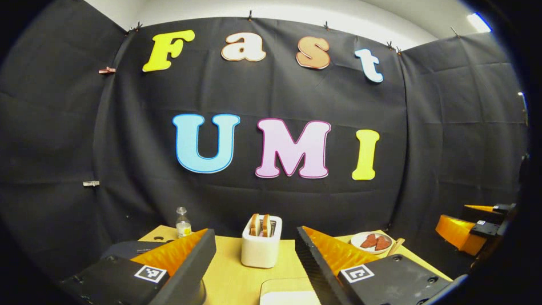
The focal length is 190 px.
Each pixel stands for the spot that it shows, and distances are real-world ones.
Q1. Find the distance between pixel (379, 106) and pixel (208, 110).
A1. 87.5 cm

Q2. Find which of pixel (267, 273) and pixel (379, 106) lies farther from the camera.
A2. pixel (379, 106)

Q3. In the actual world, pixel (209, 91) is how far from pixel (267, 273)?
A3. 91.1 cm

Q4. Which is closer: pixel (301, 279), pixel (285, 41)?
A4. pixel (301, 279)

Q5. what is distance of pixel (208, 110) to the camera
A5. 80.1 cm

